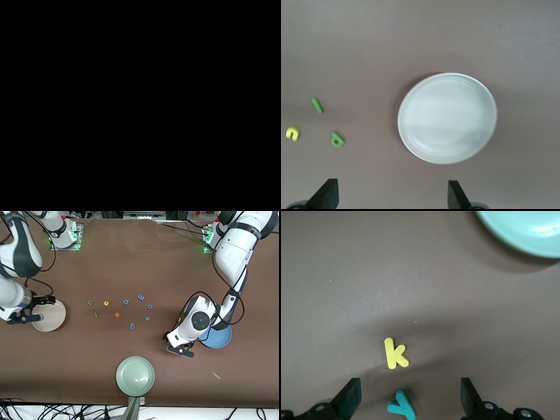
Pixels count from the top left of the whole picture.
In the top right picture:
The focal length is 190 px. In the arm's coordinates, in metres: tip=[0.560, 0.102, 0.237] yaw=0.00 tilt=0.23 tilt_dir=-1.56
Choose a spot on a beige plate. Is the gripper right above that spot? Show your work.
Beige plate: at (447, 117)
Where the gripper would land: (399, 109)
Gap right in the image ≈ 0.100 m
Gap up in the image ≈ -0.027 m
Image right, in the arm's axes = (cos(yaw), sin(yaw)) = (cos(0.00), sin(0.00)) = (1.000, 0.000)
Image up, in the arm's axes = (-sin(yaw), cos(yaw)) = (0.000, 1.000)
Move = gap right × image right + gap up × image up = 0.100 × (1.000, 0.000) + (-0.027) × (0.000, 1.000) = (0.100, -0.027) m
Goal = tip + move = (0.560, 0.102) + (0.100, -0.027) = (0.660, 0.075) m
Distance to move = √(0.100² + (-0.027)²) = 0.104 m
Lined up (within 0.02 m)? 0.104 ≥ 0.02, so no
